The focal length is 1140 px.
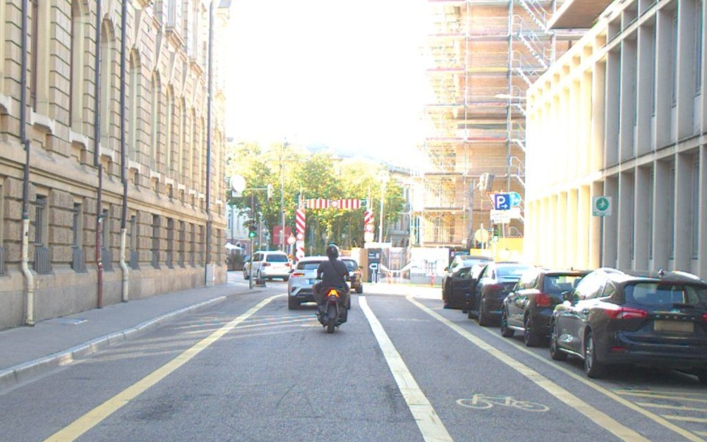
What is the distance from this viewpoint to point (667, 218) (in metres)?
30.4

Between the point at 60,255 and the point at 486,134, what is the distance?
49.2 m

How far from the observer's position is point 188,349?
60.6ft

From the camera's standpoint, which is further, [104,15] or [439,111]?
[439,111]

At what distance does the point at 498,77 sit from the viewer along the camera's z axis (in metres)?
71.8

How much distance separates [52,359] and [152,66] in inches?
910

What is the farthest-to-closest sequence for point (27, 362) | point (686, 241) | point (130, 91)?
point (130, 91)
point (686, 241)
point (27, 362)

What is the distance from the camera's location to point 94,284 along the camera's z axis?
93.9 feet

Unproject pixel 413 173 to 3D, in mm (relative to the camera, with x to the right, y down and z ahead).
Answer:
(3830, -2928, 73753)

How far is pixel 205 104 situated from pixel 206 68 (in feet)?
6.83

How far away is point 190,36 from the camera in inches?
1884

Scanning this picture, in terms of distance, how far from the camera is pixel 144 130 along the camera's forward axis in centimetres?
3700

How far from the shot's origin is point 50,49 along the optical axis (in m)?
24.9

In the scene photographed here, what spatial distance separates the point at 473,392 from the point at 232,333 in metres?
9.55

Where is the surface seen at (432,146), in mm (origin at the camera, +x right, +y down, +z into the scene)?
(4821, -4368, 71170)

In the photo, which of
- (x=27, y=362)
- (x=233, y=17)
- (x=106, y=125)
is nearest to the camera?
(x=27, y=362)

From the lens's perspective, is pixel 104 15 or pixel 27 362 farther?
pixel 104 15

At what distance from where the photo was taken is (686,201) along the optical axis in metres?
28.4

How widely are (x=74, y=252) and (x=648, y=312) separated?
611 inches

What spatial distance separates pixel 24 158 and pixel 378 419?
13.2 meters

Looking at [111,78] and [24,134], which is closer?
[24,134]

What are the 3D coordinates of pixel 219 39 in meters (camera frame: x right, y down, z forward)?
(-6.70, -8.67, 56.99)

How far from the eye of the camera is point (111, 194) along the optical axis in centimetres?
3117
